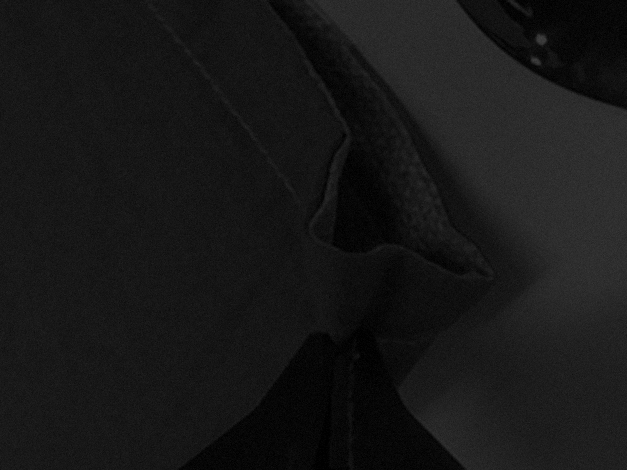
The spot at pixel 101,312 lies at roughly 222 millimeters from the camera.
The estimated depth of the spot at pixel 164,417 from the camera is 221 millimeters.
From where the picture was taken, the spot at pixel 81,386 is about 237 millimeters away.
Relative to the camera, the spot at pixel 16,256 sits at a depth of 234 millimeters.
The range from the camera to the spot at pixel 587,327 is 160 millimeters.
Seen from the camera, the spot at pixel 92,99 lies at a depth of 198 millimeters.
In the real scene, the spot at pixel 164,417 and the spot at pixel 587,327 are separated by 110 millimeters, point to point.
